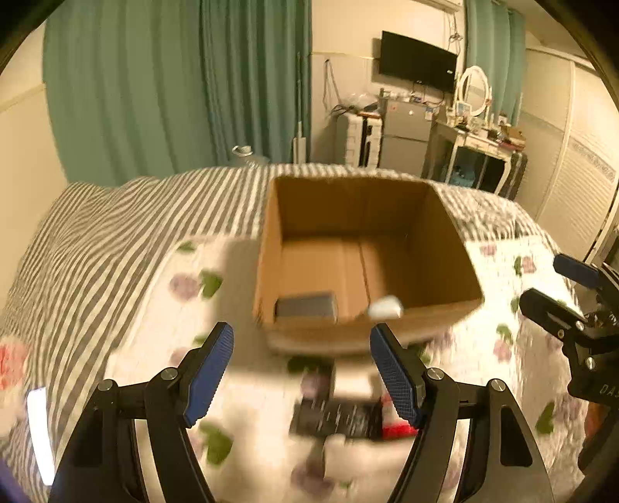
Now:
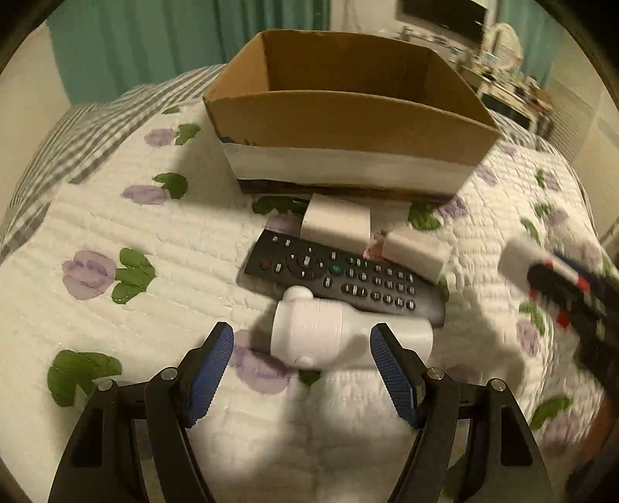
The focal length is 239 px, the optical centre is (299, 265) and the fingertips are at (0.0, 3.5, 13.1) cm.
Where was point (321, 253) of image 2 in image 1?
[347, 408]
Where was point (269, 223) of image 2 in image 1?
[304, 386]
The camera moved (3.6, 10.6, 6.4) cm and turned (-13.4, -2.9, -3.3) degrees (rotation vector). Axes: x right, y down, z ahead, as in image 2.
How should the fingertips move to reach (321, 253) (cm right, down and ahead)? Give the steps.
In image 1: (347, 408)
Lens distortion: too large to triangulate
Depth by eye ≈ 16.7 cm
Right of the camera = (x − centre x) × depth / focal length = (321 − 299) × 16.7 / 239 = 1.5 cm
Down from the camera = (y − centre y) × depth / focal length = (253 − 265) × 16.7 / 239 = -0.8 cm
Offset = (right, down, depth) − fingertips = (1.5, -0.8, 16.7) − (0.0, 3.5, 13.1) = (1.5, -4.3, 3.6) cm
Would the fingertips close on that exact spot? no
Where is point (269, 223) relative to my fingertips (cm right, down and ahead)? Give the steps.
In image 1: (304, 386)
Lens distortion: too large to triangulate
Depth by eye ≈ 19.9 cm
Right of the camera = (x − centre x) × depth / focal length = (269 − 299) × 19.9 / 239 = -2.5 cm
Down from the camera = (y − centre y) × depth / focal length = (223 − 265) × 19.9 / 239 = -3.5 cm
Offset = (right, down, depth) − fingertips = (-2.5, -3.5, 19.9) − (0.0, 3.5, 13.1) = (-2.5, -7.0, 6.8) cm
Would the fingertips close on that exact spot? no
